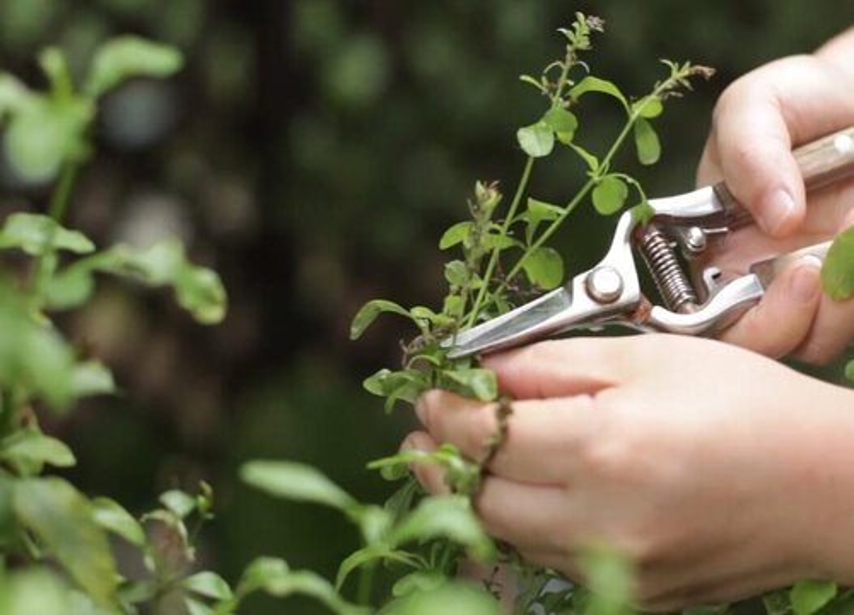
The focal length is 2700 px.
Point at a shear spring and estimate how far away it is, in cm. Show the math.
Location: (666, 270)
Edge pixels: (646, 229), (687, 311)
Size in pixels = √((687 - 646)² + (311 - 229)²) = 92 px
True size ≈ 2.9 cm
Distance = focal length · true size / size in pixels = 2700 · 2.9 / 92 = 85.1 cm
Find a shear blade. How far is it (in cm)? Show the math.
Location: (514, 327)
Edge pixels: (448, 354), (571, 303)
Size in pixels = √((571 - 448)² + (354 - 303)²) = 133 px
True size ≈ 3.9 cm
Distance = focal length · true size / size in pixels = 2700 · 3.9 / 133 = 79.2 cm
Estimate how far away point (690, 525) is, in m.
0.778
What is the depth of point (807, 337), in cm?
89.2
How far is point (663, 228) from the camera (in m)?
0.889
